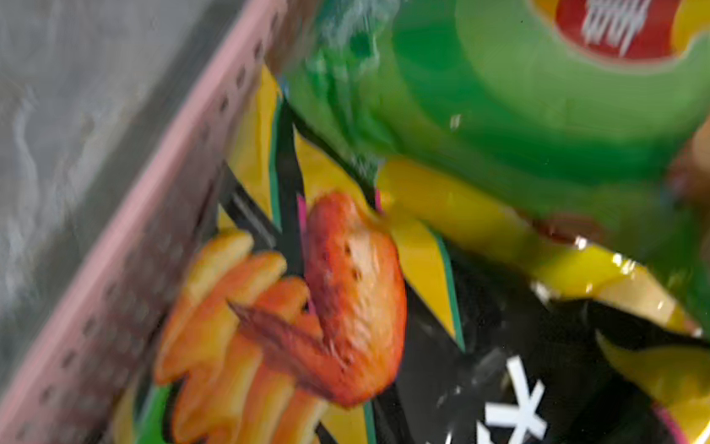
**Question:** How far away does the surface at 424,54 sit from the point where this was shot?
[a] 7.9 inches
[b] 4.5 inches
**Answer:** a

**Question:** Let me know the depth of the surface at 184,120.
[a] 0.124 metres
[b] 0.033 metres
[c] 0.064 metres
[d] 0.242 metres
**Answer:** d

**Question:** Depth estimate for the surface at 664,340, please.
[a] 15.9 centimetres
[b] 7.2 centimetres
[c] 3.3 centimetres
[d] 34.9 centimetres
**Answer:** a

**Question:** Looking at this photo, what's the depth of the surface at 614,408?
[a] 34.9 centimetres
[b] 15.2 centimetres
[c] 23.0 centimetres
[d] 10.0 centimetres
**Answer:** b

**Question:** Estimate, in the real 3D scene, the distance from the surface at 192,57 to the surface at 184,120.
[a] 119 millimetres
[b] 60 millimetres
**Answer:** a

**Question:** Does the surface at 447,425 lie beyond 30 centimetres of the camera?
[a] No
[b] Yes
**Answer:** a

